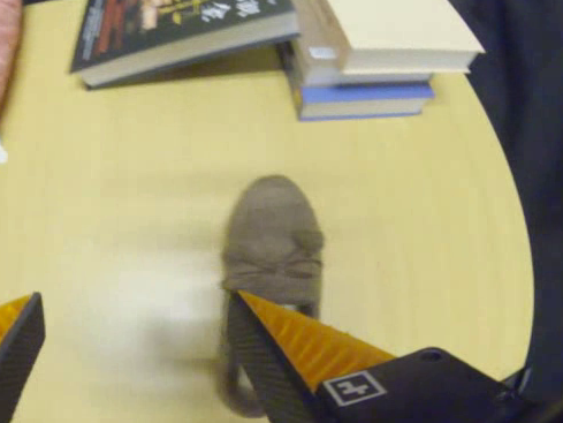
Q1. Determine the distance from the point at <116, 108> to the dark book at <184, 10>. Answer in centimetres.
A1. That's roughly 15.0 cm.

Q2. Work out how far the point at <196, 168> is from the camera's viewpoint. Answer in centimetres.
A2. The camera is 36.0 cm from the point at <196, 168>.

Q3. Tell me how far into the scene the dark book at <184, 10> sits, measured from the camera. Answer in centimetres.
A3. Its depth is about 32.5 cm.

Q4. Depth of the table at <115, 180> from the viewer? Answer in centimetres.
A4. Maybe 34.4 cm.

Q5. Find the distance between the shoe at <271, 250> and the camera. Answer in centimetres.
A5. It's roughly 29.2 cm from the lens.

